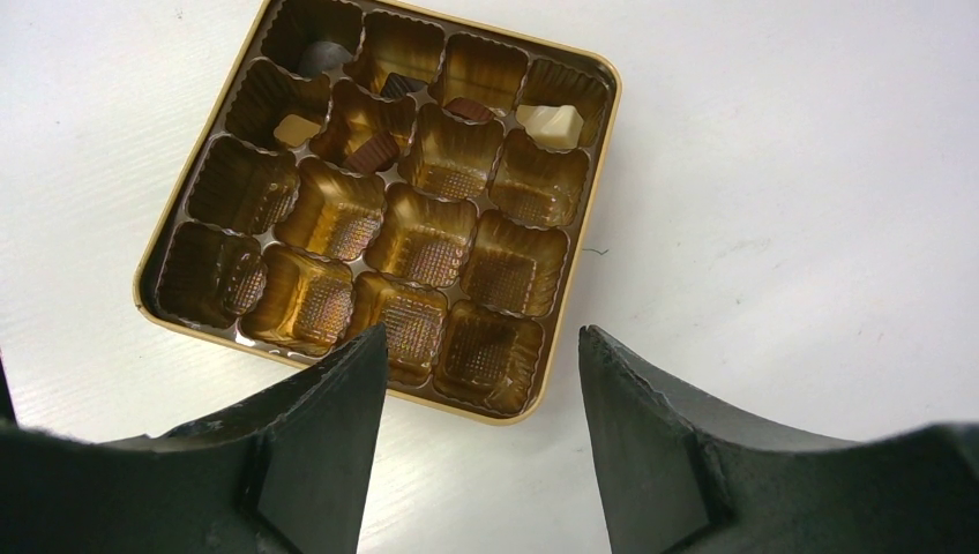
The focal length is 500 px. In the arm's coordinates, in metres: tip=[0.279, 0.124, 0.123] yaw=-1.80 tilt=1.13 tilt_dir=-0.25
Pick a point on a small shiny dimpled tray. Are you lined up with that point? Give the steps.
Small shiny dimpled tray: pixel (304, 262)
Spot straight below the gripper: (473, 362)
Gap right in the picture ≈ -0.083 m
Gap up in the picture ≈ 0.046 m
Picture right, in the arm's axes = (cos(yaw), sin(yaw)) = (cos(-1.80), sin(-1.80)) = (-0.227, -0.974)
Picture up, in the arm's axes = (-sin(yaw), cos(yaw)) = (0.974, -0.227)
Move = gap right · picture right + gap up · picture up = -0.083 · (-0.227, -0.974) + 0.046 · (0.974, -0.227) = (0.064, 0.070) m
Goal = tip + move = (0.279, 0.124) + (0.064, 0.070) = (0.343, 0.194) m
Distance to move = √(0.064² + 0.070²) = 0.095 m
Lined up (within 0.02 m)? 0.095 ≥ 0.02, so no
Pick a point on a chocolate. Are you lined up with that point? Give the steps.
Chocolate: pixel (372, 158)
Spot straight below the gripper: (473, 362)
Gap right in the picture ≈ -0.052 m
Gap up in the picture ≈ 0.100 m
Picture right, in the arm's axes = (cos(yaw), sin(yaw)) = (cos(-1.80), sin(-1.80)) = (-0.227, -0.974)
Picture up, in the arm's axes = (-sin(yaw), cos(yaw)) = (0.974, -0.227)
Move = gap right · picture right + gap up · picture up = -0.052 · (-0.227, -0.974) + 0.100 · (0.974, -0.227) = (0.109, 0.028) m
Goal = tip + move = (0.279, 0.124) + (0.109, 0.028) = (0.388, 0.152) m
Distance to move = √(0.109² + 0.028²) = 0.113 m
Lined up (within 0.02 m)? 0.113 ≥ 0.02, so no
